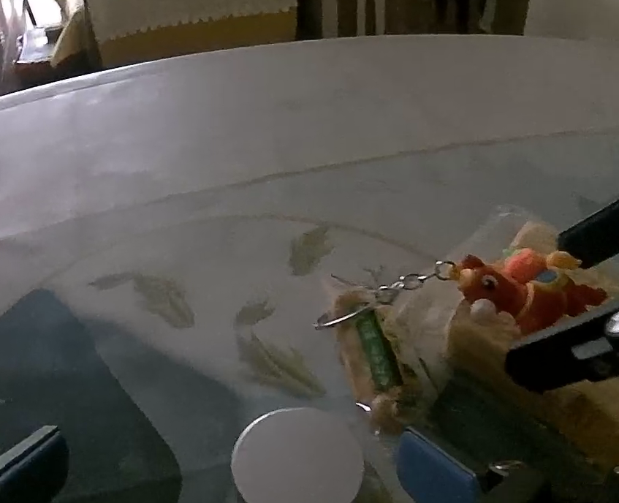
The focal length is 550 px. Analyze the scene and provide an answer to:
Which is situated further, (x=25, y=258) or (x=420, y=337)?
(x=25, y=258)

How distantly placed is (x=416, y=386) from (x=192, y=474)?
0.079 meters

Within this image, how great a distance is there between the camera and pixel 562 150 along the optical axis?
328 millimetres

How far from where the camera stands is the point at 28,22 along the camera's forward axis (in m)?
2.793

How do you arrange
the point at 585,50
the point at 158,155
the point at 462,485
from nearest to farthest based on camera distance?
the point at 462,485
the point at 158,155
the point at 585,50

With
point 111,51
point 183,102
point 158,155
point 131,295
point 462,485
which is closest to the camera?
point 462,485

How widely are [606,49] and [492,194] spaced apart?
1.294 ft

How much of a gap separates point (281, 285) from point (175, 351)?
0.173ft

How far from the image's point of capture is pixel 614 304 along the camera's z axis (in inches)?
4.96

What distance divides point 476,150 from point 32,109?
296mm

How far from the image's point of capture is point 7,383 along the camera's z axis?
0.178 meters

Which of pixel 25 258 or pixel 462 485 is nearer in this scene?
pixel 462 485

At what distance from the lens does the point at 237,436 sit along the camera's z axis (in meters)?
0.171

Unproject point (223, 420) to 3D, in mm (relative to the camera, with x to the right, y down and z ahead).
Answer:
(-28, 56, 175)

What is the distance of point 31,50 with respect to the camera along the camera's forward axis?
211.2 centimetres

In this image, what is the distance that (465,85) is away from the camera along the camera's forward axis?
0.389 metres

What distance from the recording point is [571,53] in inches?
19.31

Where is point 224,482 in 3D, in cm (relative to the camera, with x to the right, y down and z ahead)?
(-2.5, 7.1, 15.8)

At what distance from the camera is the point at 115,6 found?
4.915 ft

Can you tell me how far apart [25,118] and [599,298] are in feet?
1.153

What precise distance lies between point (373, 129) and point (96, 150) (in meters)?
0.164

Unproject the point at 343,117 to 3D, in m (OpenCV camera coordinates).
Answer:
(0.022, -0.083, 0.335)
